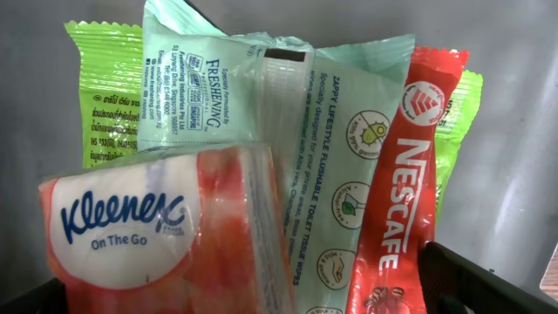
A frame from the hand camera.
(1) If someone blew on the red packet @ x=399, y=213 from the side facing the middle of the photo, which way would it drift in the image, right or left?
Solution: right
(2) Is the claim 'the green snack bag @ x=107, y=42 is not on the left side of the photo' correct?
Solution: no
